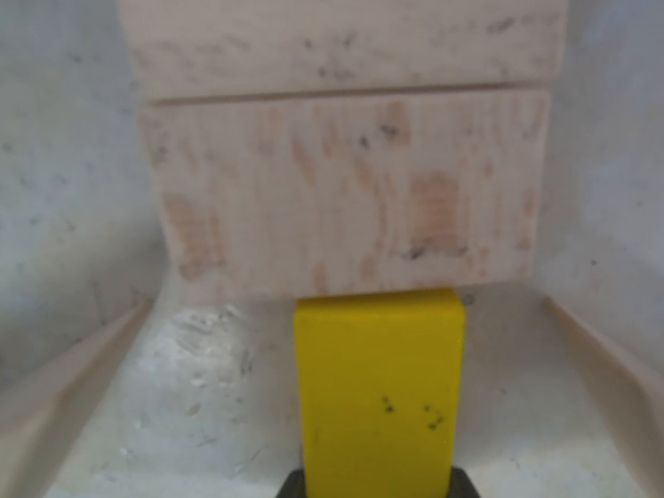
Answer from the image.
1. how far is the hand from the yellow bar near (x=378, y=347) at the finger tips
roughly 4.4 cm
